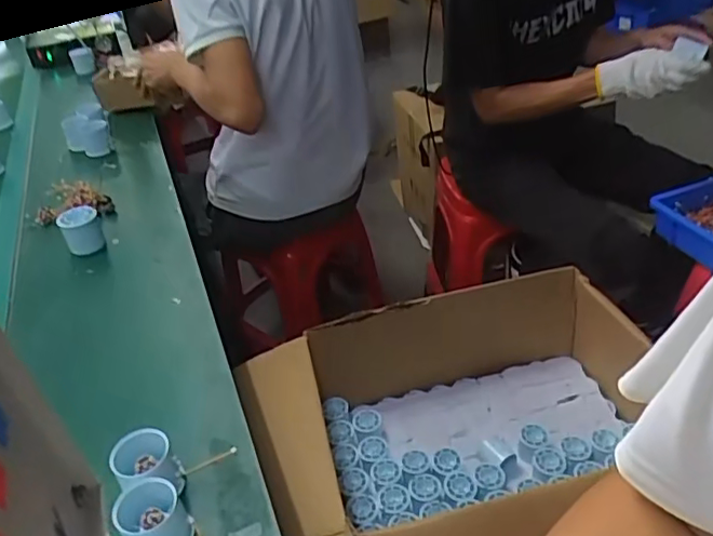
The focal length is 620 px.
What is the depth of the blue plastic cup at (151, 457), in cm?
56.6
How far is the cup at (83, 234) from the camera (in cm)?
93.9
